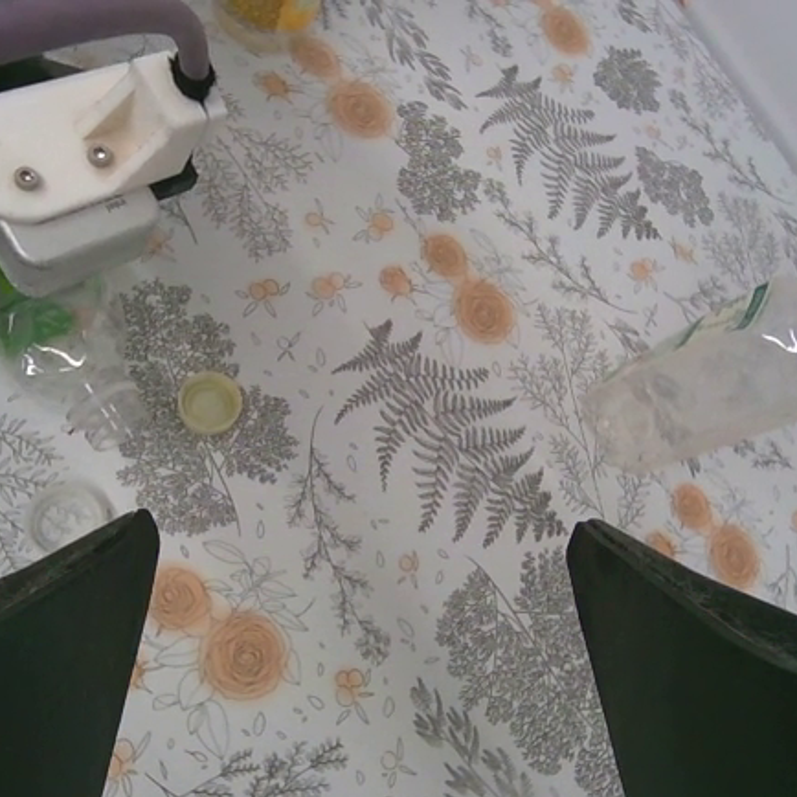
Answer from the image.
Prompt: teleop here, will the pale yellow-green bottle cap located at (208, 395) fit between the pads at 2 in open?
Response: yes

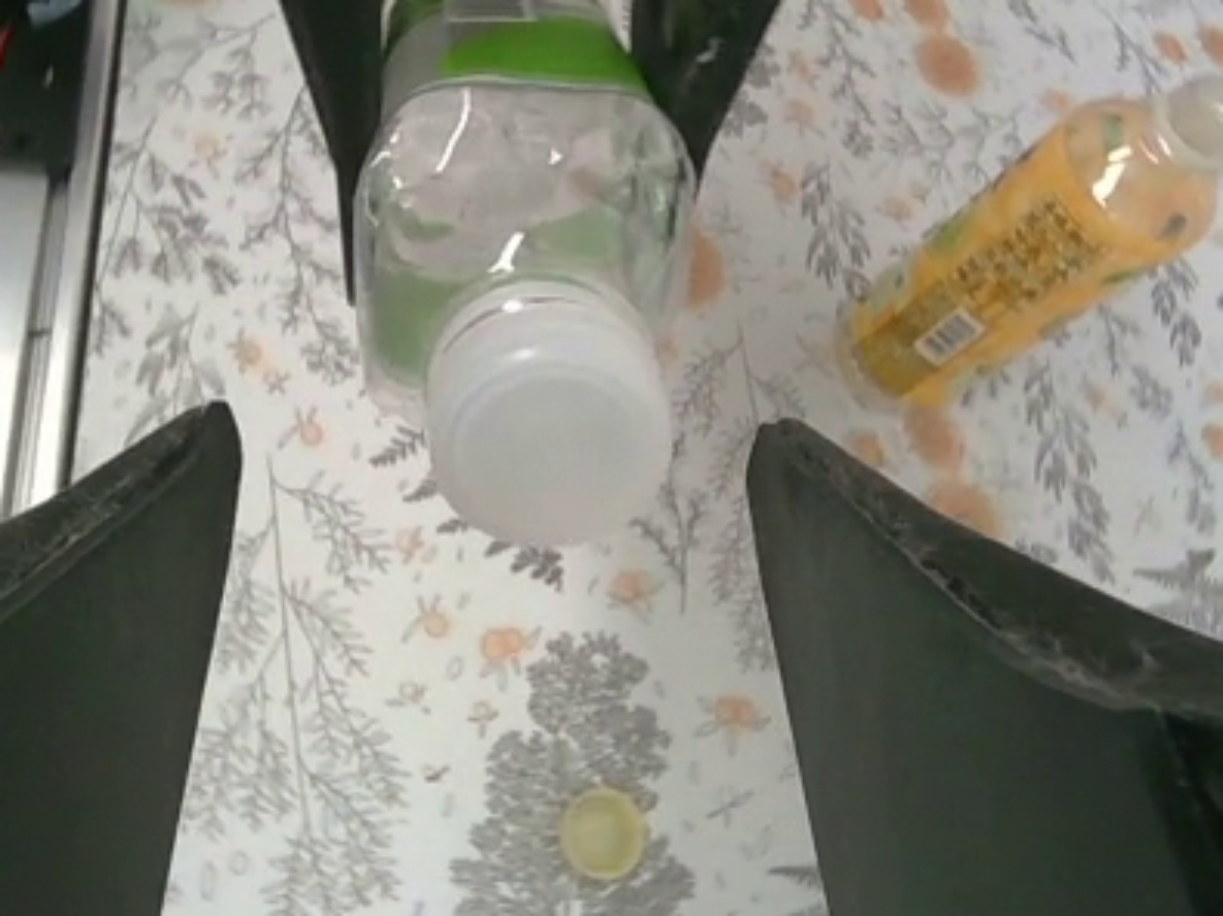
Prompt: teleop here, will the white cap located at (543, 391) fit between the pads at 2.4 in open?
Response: yes

